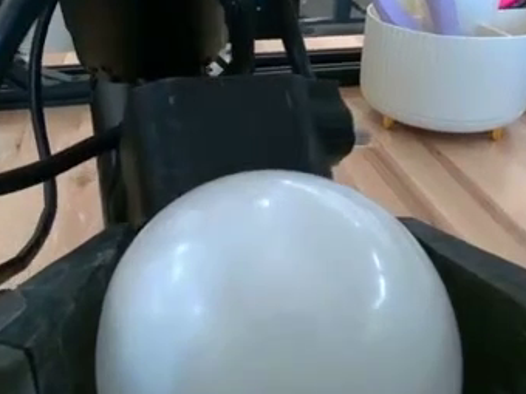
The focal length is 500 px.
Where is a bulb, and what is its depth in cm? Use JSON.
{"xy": [277, 334], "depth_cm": 6.5}
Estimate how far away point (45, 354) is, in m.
0.06
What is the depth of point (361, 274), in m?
0.07
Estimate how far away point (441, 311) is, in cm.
7.3
